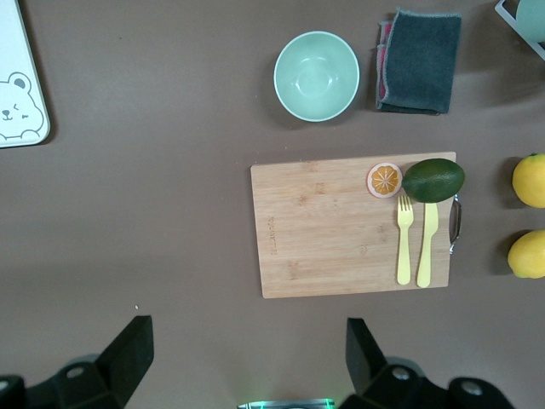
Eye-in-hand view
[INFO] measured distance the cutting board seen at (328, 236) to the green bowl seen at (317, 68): 26.8 centimetres
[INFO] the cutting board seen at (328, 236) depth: 56.0 centimetres
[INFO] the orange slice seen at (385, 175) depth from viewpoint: 52.9 centimetres
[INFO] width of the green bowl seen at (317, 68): 11.9 centimetres
